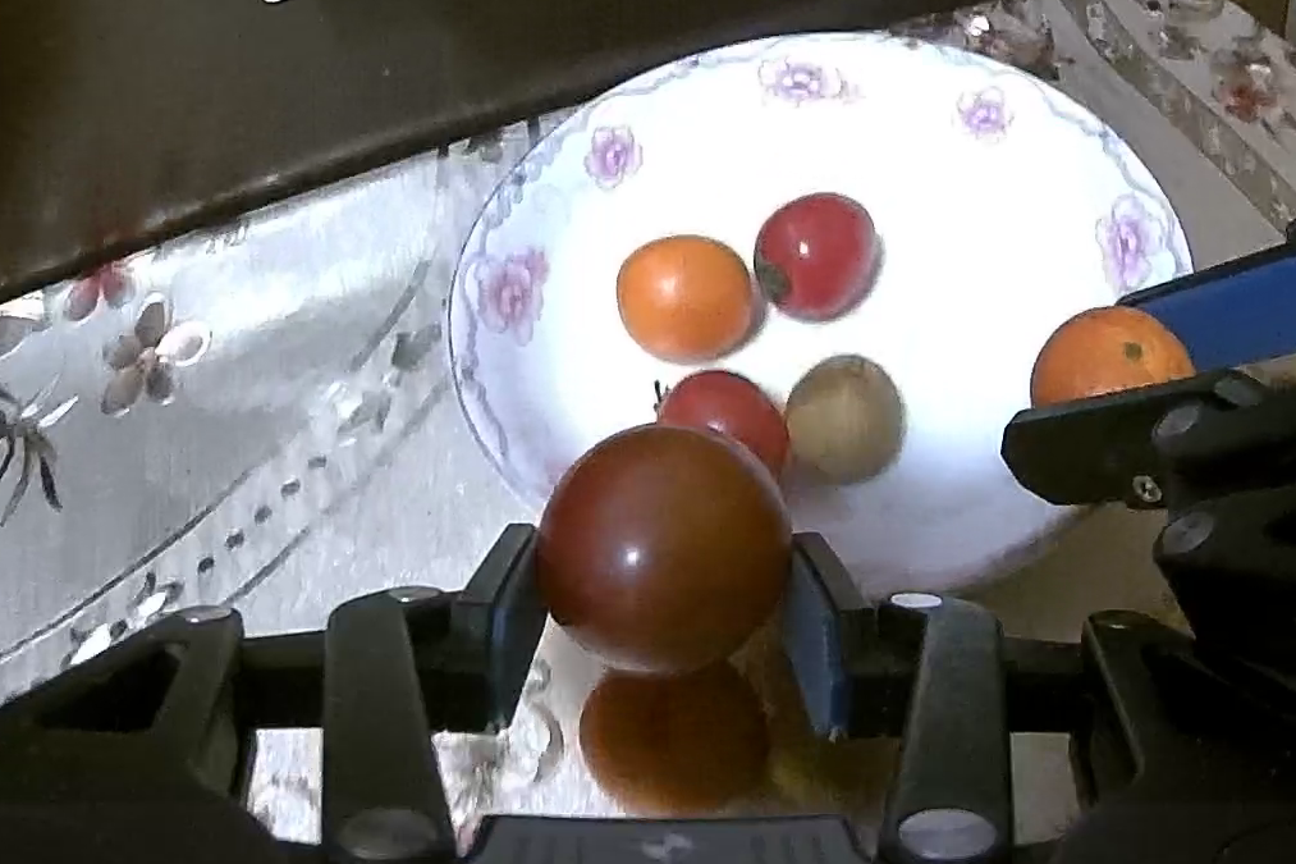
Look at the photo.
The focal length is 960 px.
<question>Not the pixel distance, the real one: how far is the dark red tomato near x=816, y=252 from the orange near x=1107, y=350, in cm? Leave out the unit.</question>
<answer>9</answer>
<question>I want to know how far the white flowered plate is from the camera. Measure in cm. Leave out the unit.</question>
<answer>25</answer>
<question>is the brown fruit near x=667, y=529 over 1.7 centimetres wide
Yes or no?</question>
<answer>Yes</answer>
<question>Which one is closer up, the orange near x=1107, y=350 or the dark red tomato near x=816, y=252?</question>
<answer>orange</answer>
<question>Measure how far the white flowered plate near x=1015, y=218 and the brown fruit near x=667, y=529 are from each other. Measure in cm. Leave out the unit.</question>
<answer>16</answer>
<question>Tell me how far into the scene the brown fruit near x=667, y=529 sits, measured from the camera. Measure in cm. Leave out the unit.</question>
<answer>13</answer>
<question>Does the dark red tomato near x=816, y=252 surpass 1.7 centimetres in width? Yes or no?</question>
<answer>Yes</answer>
